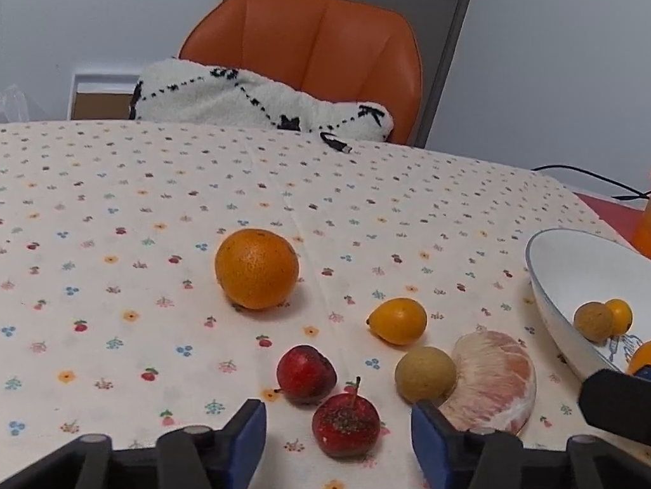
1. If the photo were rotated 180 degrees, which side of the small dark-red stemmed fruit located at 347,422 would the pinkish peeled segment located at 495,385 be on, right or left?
Left
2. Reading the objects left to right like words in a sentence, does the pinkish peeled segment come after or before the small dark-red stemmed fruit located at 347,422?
After
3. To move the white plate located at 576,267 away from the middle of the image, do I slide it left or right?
Right
